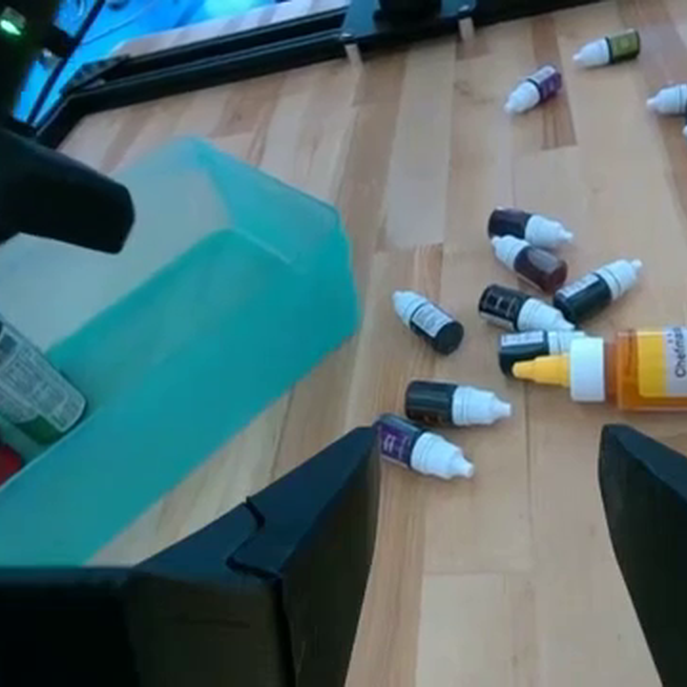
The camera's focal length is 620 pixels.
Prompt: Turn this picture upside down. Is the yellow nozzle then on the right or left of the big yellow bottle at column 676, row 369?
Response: Right

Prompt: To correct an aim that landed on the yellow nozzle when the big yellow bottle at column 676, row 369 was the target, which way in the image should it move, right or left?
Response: Right

